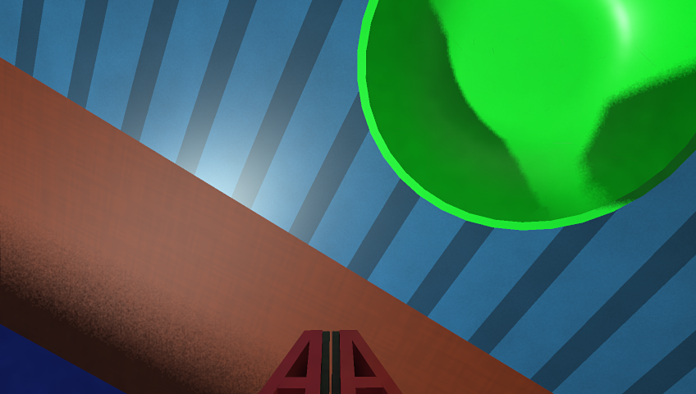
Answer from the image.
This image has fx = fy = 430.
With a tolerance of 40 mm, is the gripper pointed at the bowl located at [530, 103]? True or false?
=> false
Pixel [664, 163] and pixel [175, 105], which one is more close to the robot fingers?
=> That's pixel [664, 163].
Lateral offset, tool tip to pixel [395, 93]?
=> It comes to 24 mm right.
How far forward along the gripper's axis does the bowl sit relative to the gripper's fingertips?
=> About 72 mm along the axis.
